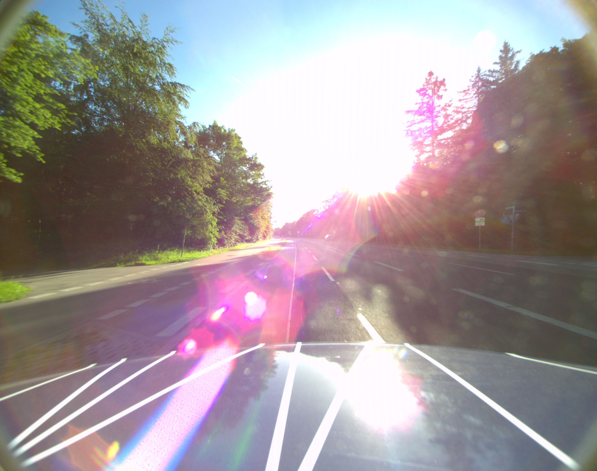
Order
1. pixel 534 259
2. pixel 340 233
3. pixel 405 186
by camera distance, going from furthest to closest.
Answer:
pixel 340 233 → pixel 405 186 → pixel 534 259

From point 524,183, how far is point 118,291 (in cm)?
2420

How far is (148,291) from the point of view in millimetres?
6462

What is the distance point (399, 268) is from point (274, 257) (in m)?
9.76

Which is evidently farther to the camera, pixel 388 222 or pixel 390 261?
pixel 388 222

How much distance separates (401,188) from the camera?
107 feet

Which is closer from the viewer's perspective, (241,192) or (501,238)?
(501,238)

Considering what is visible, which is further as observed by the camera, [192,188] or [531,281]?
[192,188]

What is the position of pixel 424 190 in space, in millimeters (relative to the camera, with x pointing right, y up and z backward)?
(15648, 6008, -26333)

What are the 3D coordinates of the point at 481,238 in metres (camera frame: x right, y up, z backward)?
(16.55, -0.10, -19.14)

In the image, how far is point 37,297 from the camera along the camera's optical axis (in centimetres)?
595

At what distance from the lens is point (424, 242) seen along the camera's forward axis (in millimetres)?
26023

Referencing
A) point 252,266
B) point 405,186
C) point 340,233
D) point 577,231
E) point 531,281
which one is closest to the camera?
point 531,281

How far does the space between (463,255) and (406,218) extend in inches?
600

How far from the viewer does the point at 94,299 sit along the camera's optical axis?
18.7 ft

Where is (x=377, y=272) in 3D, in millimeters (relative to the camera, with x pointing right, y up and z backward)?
(3321, -1475, -8963)

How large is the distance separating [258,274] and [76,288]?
20.2 ft

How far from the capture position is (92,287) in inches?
280

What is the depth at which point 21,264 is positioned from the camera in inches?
503

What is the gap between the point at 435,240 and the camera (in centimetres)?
2318

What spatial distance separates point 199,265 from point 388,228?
29.7 meters

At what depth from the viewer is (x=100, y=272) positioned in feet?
33.4

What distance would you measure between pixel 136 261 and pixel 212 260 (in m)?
4.28
